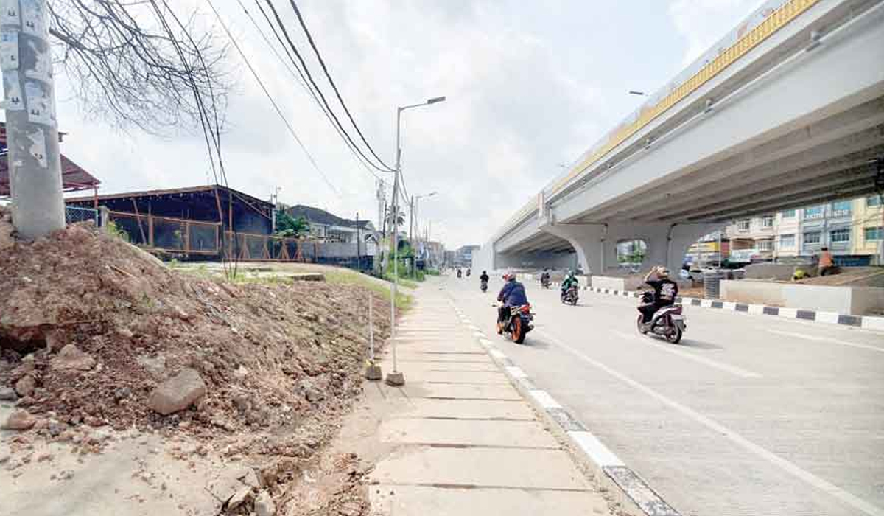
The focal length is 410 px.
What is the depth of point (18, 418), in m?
2.21
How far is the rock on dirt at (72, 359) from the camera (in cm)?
263.5
